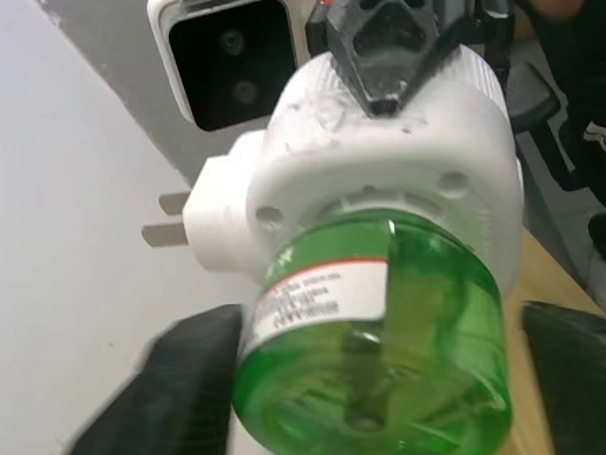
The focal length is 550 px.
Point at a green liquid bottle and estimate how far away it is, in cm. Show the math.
Pixel: (410, 378)
Edges: (244, 346), (504, 346)
Apparent span = 504 − 244 = 260 px
Real span ≈ 4.1 cm
Distance = focal length × real span ÷ apparent span = 550 × 4.1 ÷ 260 = 8.7 cm
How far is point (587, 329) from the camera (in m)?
0.080
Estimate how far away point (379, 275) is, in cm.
8.3
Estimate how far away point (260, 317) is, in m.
0.088
